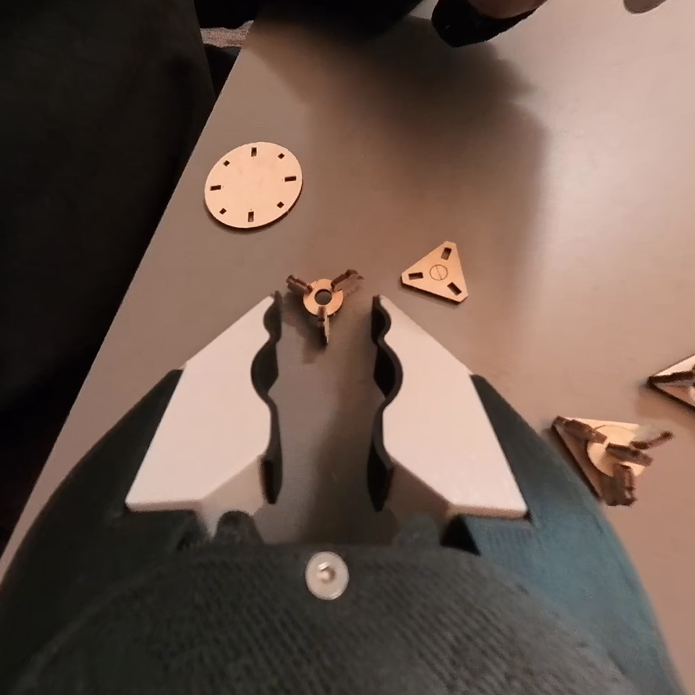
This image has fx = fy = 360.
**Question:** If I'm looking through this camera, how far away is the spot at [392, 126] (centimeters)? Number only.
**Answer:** 18.4

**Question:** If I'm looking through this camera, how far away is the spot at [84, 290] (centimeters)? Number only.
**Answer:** 16.7

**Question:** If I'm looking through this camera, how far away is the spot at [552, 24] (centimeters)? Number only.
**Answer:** 19.1

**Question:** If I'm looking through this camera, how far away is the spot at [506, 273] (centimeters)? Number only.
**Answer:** 15.9

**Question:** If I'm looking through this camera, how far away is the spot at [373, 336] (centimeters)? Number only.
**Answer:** 13.6

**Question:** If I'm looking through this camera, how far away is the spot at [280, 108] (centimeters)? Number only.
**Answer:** 19.4

